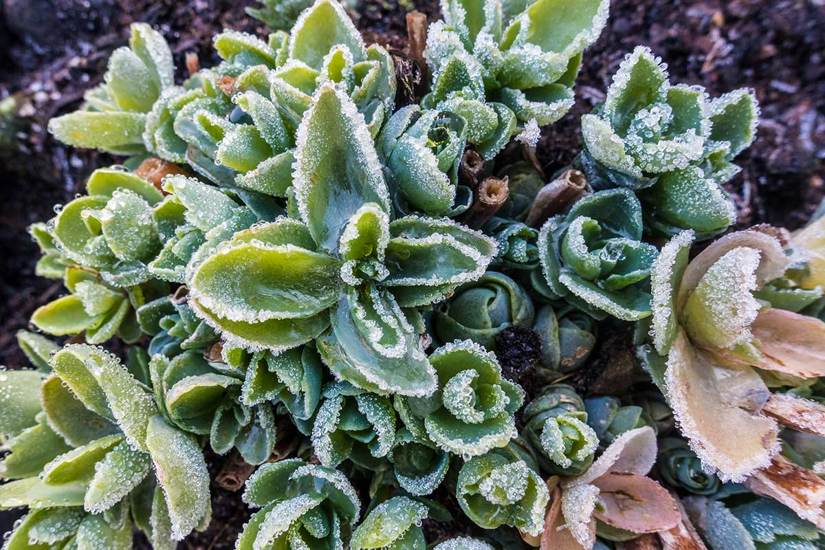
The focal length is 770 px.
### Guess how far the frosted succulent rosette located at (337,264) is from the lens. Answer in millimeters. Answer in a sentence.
The depth of the frosted succulent rosette located at (337,264) is 144mm.

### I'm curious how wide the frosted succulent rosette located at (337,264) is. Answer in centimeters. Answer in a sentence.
For the frosted succulent rosette located at (337,264), the width is 5.5cm.

